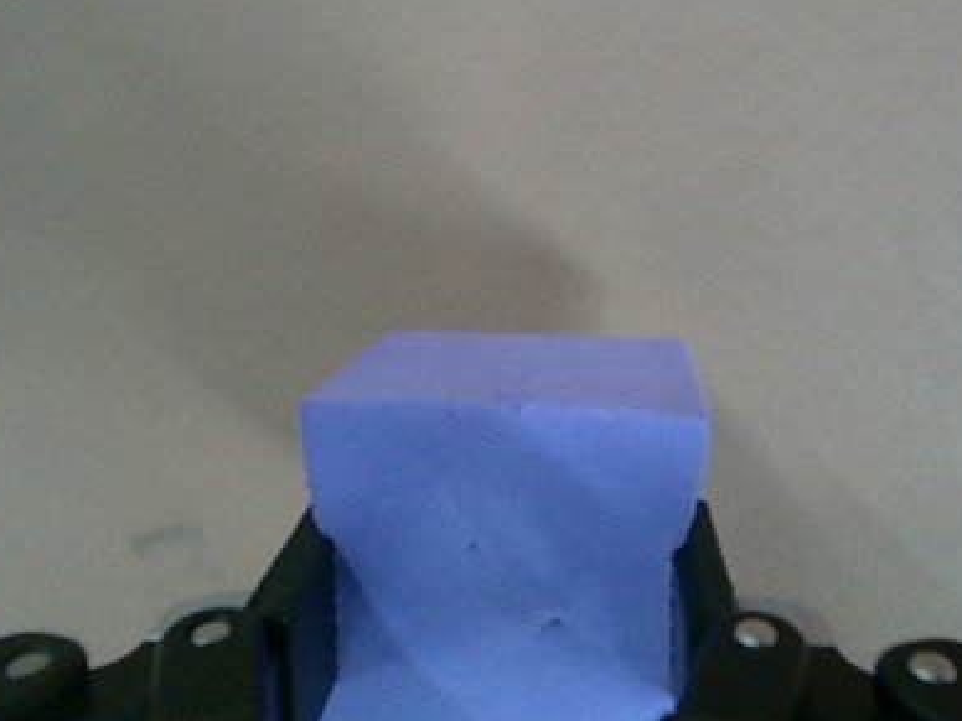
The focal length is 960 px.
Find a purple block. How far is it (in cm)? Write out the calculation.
Position in the image: (502, 481)
Opposite edges: (340, 568), (670, 568)
Apparent size = 670 - 340 = 330 px
Actual size ≈ 4.7 cm
Depth = focal length * actual size / apparent size = 960 * 4.7 / 330 = 13.7 cm
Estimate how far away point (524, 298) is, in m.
0.238
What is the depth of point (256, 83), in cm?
23.6
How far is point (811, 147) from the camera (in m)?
0.229
